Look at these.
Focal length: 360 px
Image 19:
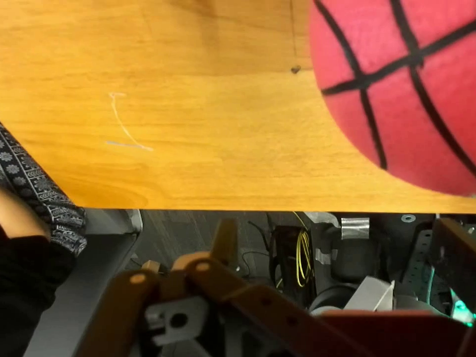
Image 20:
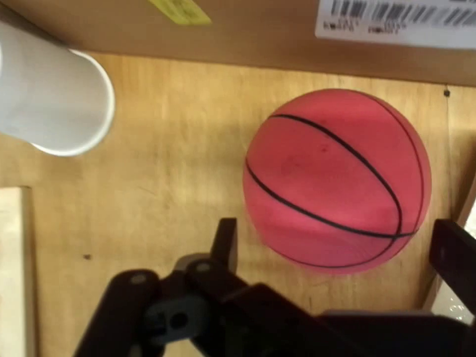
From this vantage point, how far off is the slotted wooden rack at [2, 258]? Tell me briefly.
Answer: Depth: 31.6 cm.
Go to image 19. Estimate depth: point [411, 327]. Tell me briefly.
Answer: It's 8.8 cm away.
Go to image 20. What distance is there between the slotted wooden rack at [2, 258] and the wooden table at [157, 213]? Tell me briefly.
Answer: Best guess: 12.9 cm.
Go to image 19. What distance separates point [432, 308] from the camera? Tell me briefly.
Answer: It's about 49.0 cm away.
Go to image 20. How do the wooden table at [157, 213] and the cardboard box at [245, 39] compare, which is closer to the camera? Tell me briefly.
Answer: It looks like the cardboard box is nearer.
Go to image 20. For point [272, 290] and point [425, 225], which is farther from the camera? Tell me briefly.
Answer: It would be point [425, 225].
